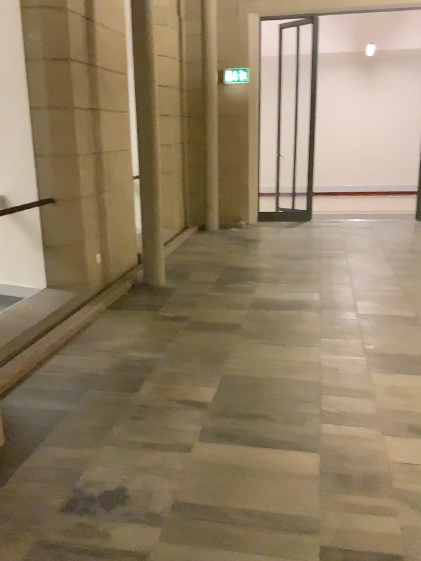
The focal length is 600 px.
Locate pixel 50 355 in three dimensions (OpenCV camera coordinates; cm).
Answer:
(-109, 52, 404)

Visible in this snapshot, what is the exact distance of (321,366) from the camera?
153 inches

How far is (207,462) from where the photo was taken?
277cm

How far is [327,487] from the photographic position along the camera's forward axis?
101 inches

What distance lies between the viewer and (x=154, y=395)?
347cm

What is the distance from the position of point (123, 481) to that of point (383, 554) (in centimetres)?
111

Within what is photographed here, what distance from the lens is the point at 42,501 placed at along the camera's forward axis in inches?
96.7

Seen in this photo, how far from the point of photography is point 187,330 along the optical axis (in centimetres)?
454

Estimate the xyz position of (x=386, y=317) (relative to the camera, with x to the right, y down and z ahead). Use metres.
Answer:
(1.41, 0.29, 4.84)

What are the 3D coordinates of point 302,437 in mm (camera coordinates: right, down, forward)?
(463, 789, 3004)

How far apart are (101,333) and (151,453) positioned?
179 cm

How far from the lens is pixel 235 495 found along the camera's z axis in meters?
2.51

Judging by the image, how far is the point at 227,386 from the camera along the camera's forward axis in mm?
3579

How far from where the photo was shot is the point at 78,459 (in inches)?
110
